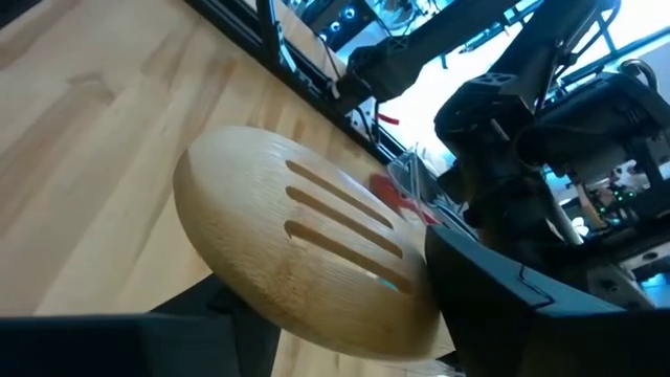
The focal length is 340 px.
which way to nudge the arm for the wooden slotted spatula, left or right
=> Left
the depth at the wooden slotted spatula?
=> 2.9 inches
